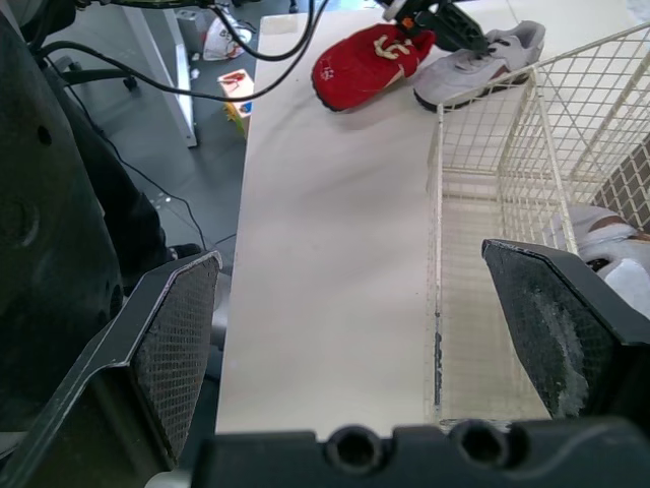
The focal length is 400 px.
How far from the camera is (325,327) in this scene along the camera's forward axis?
341 millimetres

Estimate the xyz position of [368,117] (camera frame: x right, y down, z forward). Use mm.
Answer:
(51, -156, 484)

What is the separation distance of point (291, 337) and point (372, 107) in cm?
30.5

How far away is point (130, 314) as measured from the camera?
0.222 ft

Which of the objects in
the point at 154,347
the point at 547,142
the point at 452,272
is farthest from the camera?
the point at 452,272

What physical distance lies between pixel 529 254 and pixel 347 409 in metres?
0.255

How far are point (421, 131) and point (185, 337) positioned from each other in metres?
0.436

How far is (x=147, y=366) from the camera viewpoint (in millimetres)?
64

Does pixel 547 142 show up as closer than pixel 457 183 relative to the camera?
Yes

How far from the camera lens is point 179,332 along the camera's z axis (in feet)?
0.249

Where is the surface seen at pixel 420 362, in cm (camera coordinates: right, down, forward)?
(7.6, 9.5, 32.0)

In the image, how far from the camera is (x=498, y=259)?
0.099 meters

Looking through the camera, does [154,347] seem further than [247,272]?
No

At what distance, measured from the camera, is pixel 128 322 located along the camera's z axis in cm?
6.6

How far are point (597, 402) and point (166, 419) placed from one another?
72 millimetres

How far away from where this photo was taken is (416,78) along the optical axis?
480 millimetres

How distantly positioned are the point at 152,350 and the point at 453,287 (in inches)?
12.71

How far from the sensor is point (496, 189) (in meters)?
0.403

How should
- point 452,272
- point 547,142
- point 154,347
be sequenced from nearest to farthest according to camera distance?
point 154,347
point 547,142
point 452,272

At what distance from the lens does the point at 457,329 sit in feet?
1.091

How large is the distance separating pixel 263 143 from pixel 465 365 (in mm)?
326

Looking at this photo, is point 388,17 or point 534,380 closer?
point 534,380

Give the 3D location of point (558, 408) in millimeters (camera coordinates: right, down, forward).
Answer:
(43, 30, 72)
